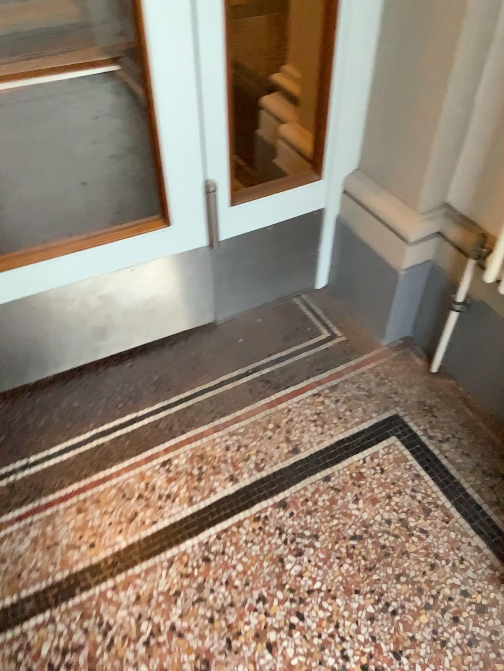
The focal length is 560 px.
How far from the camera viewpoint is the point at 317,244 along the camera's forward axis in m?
1.77

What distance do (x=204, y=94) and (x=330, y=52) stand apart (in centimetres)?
36

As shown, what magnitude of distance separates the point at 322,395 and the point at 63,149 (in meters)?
1.81

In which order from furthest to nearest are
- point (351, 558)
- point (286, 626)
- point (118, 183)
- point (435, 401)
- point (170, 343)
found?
1. point (118, 183)
2. point (170, 343)
3. point (435, 401)
4. point (351, 558)
5. point (286, 626)

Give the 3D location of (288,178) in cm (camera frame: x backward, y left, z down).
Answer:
(-161, -11, -43)

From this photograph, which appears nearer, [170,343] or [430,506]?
[430,506]

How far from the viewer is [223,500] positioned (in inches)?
53.7

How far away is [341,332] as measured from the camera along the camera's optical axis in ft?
5.77

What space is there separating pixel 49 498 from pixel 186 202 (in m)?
0.82

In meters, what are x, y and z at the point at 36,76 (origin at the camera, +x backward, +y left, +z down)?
(-3.23, 1.24, -1.47)

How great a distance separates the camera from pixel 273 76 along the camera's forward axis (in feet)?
6.27

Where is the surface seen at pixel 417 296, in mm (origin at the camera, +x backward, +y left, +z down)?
(-1629, -487, -94)

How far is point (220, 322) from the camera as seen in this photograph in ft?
5.82

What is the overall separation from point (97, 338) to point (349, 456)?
783 millimetres

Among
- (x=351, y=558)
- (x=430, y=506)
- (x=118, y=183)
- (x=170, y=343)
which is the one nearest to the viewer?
(x=351, y=558)

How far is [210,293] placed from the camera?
170cm

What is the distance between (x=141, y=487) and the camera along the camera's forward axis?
1387 millimetres

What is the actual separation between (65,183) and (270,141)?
3.07 feet

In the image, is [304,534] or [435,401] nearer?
[304,534]

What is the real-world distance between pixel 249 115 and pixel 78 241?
105cm

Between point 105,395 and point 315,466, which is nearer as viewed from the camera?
point 315,466

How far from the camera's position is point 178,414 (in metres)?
1.54

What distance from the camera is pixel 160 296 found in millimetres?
1605
